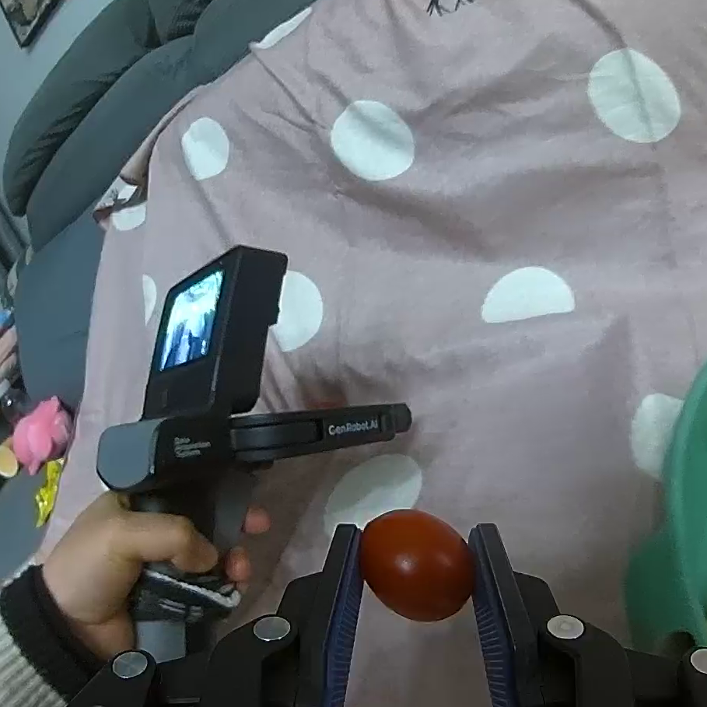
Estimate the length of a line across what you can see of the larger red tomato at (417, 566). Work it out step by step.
Actual size ≈ 2.8 cm
Edges: (417, 510), (417, 620)
Size in pixels = 620 − 510 = 110 px
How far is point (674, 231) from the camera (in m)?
0.30
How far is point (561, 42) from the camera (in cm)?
25.0
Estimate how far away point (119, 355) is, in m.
0.47
